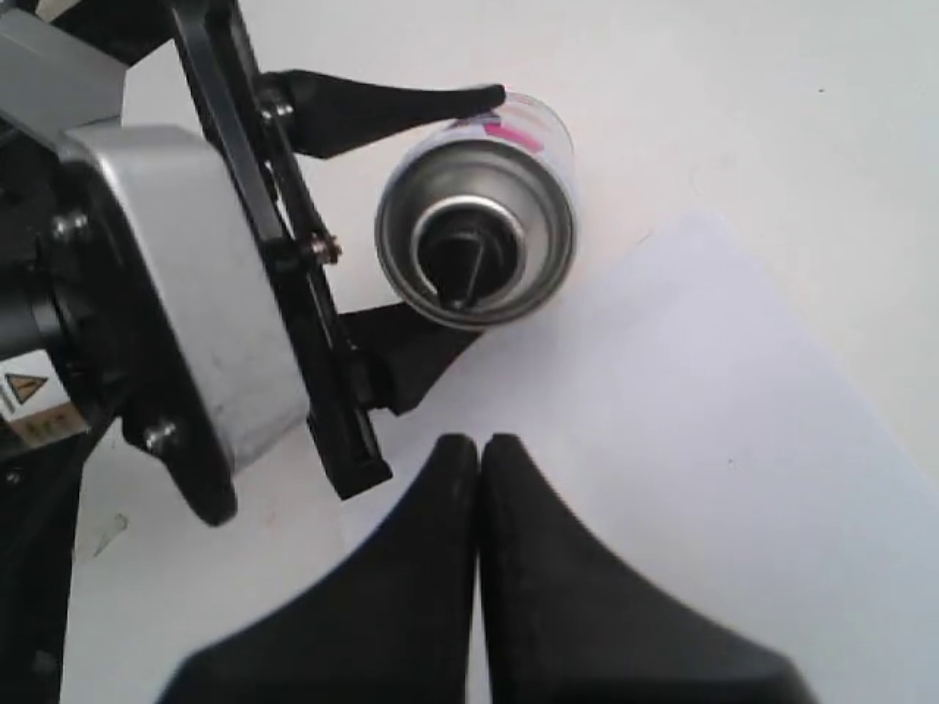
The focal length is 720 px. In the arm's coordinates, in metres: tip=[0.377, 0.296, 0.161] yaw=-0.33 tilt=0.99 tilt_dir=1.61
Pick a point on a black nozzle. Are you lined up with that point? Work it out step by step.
Black nozzle: pixel (467, 260)
Spot straight below the gripper: (708, 654)
Offset right in the image ≈ -0.023 m
Offset up in the image ≈ 0.087 m
Image right, in the arm's axes = (cos(yaw), sin(yaw)) = (cos(-0.33), sin(-0.33)) = (0.946, -0.324)
Image up, in the arm's axes = (-sin(yaw), cos(yaw)) = (0.324, 0.946)
Move = offset right · image right + offset up · image up = -0.023 · (0.946, -0.324) + 0.087 · (0.324, 0.946) = (0.006, 0.090) m
Target = tip + move = (0.377, 0.296) + (0.006, 0.090) = (0.383, 0.386) m
Distance to move = √(0.006² + 0.090²) = 0.090 m
Lined up (within 0.02 m)? 0.090 ≥ 0.02, so no
